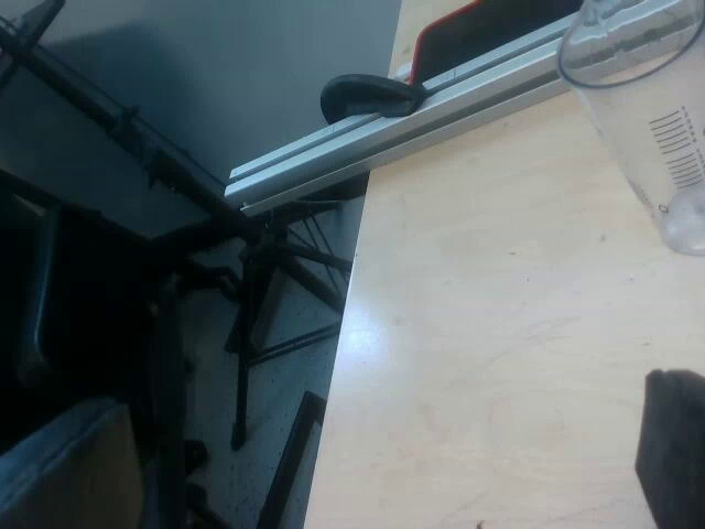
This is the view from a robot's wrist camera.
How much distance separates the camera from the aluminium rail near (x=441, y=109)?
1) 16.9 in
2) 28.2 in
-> 1) 16.9 in
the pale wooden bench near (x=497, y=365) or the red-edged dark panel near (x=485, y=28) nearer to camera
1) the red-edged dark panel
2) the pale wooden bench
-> 2) the pale wooden bench
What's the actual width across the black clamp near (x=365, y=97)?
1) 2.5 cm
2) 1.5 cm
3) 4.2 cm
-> 1) 2.5 cm
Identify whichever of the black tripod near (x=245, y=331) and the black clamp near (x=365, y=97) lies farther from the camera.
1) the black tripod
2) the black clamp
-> 1) the black tripod
